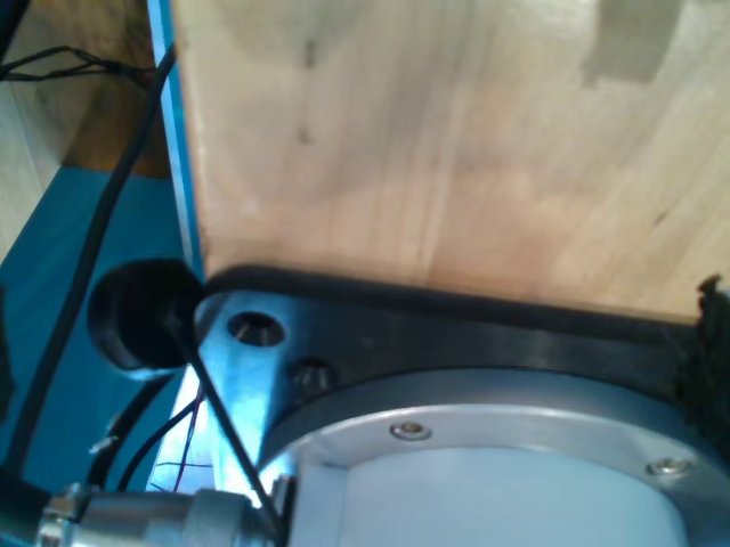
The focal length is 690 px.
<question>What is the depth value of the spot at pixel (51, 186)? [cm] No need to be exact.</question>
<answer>The spot at pixel (51, 186) has a depth from the camera of 121 cm.</answer>
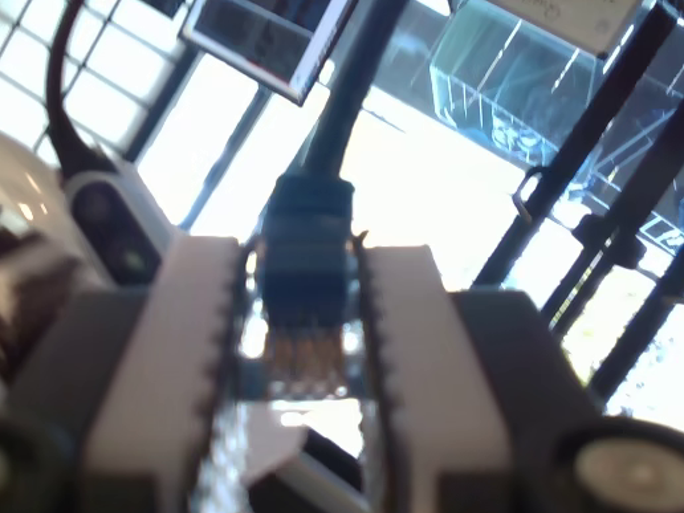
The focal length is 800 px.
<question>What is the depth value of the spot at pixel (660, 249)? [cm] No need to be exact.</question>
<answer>The spot at pixel (660, 249) has a depth from the camera of 275 cm.</answer>
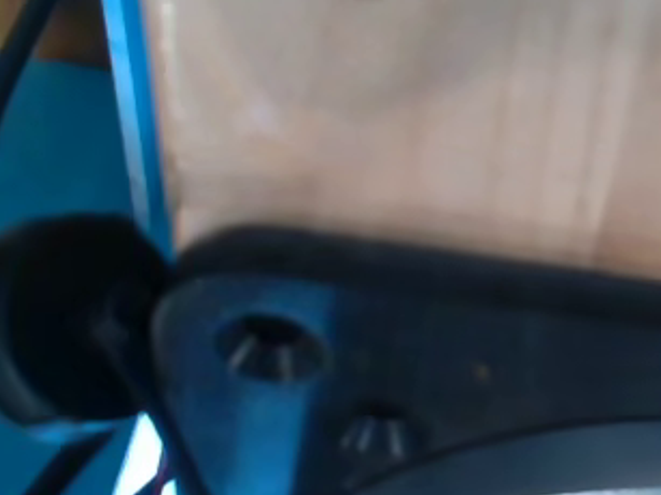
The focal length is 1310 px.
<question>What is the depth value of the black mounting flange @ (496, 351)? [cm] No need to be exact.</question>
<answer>The black mounting flange @ (496, 351) has a depth from the camera of 13 cm.</answer>
